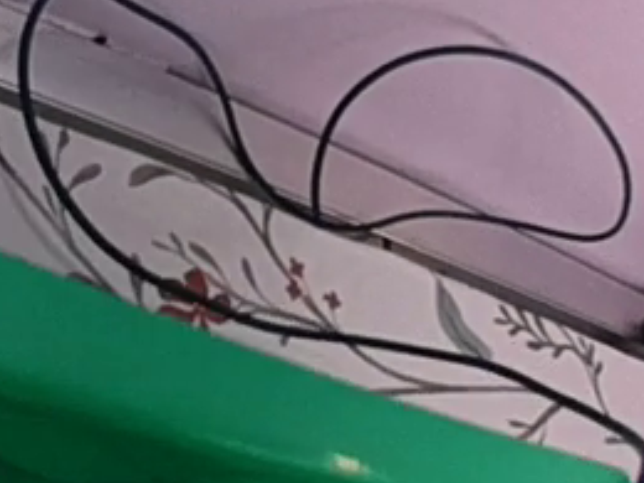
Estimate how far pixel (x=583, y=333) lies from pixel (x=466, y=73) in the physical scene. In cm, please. approximately 10.9 cm
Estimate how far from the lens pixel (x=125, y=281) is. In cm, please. approximately 15.6 cm
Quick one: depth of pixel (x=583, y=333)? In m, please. approximately 0.269 m
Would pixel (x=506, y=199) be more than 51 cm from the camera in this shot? nope
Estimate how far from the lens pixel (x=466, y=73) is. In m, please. approximately 0.203 m
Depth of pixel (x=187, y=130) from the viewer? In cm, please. approximately 19.5 cm
